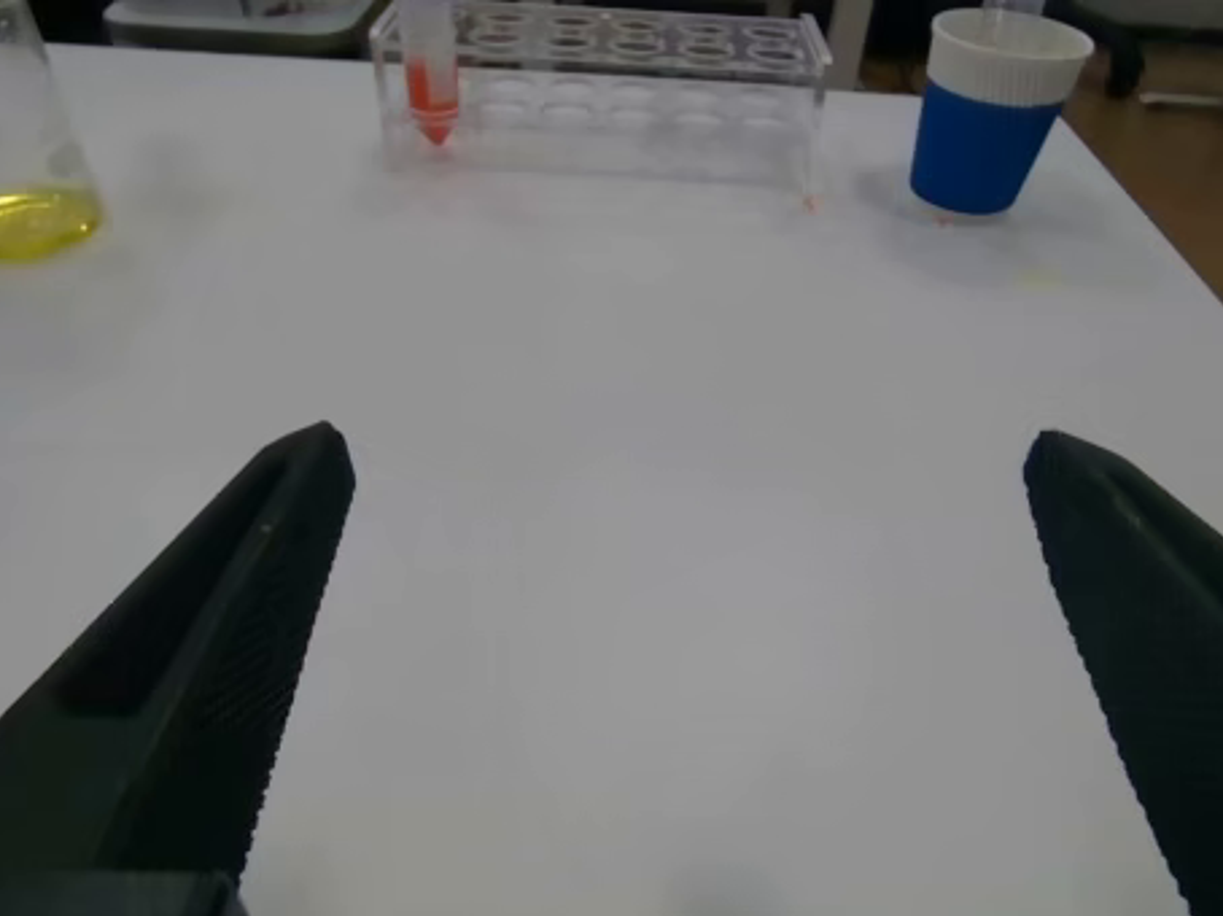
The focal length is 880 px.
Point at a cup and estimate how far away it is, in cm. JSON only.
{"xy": [1003, 79], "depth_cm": 42.2}
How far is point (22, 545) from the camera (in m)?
0.29
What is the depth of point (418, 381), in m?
0.36
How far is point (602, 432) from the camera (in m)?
0.34
